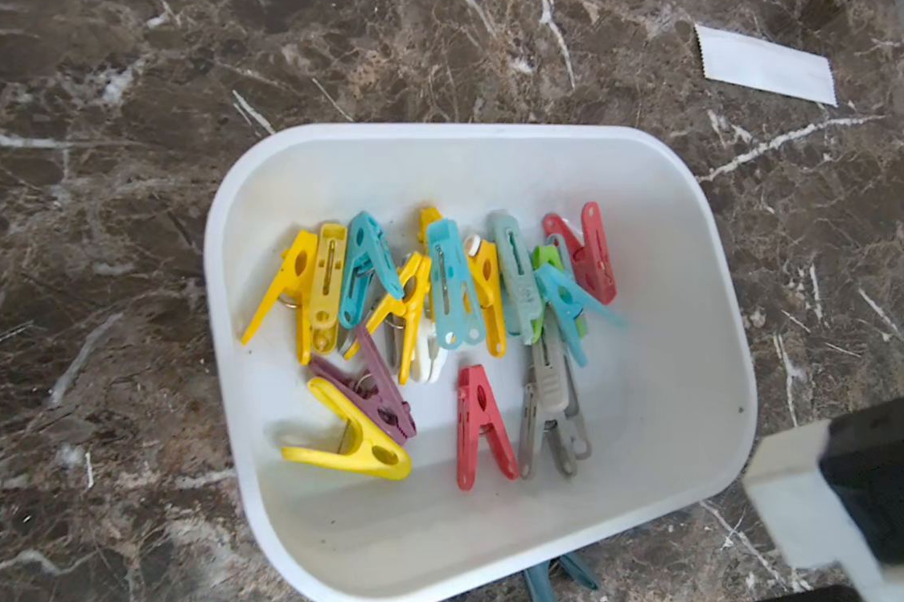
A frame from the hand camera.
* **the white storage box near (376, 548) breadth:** 16.2cm
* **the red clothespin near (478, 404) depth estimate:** 26.7cm
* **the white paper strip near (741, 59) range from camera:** 40.5cm
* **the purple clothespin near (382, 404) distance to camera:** 24.6cm
